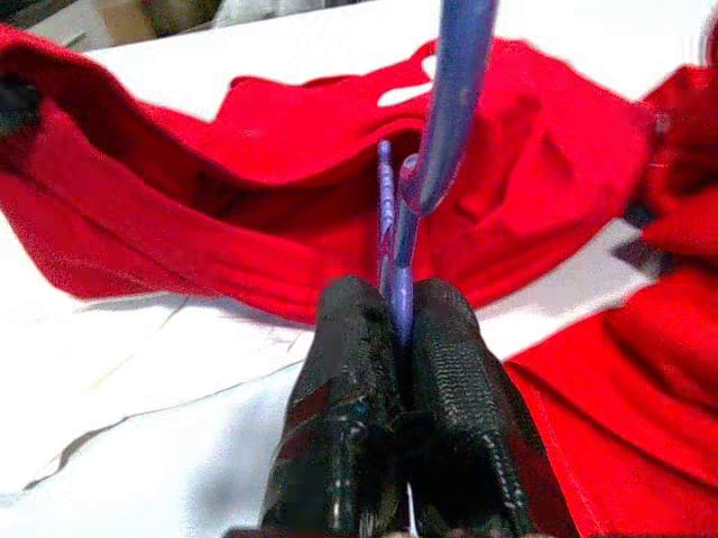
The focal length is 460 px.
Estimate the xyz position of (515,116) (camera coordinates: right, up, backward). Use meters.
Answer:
(0.067, 0.064, -0.193)

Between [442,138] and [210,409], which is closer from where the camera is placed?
[442,138]

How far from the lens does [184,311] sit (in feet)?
0.692

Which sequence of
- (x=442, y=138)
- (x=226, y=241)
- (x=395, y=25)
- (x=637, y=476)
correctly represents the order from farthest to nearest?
1. (x=395, y=25)
2. (x=226, y=241)
3. (x=637, y=476)
4. (x=442, y=138)

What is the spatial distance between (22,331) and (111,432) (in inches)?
2.60

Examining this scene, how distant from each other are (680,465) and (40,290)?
266 millimetres

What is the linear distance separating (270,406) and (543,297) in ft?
0.409

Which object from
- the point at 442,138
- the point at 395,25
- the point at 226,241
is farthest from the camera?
the point at 395,25

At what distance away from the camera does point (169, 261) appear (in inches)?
7.45

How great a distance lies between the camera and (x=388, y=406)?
6.1 cm

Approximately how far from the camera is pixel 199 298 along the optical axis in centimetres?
21.6

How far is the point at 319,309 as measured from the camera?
0.082 meters

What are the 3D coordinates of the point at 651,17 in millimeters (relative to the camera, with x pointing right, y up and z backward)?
(267, 228, -414)

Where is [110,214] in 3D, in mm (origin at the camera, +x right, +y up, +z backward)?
(-97, 20, -176)

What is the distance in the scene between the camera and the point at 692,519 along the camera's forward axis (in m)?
0.126

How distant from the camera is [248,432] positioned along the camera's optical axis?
0.570ft

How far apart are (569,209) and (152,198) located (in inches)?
6.72

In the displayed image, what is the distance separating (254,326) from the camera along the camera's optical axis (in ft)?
0.670

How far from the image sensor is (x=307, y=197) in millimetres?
202

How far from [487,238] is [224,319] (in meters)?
0.123

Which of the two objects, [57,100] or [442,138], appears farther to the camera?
[57,100]

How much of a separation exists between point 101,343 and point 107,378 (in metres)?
0.017

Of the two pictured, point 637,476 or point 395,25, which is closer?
point 637,476
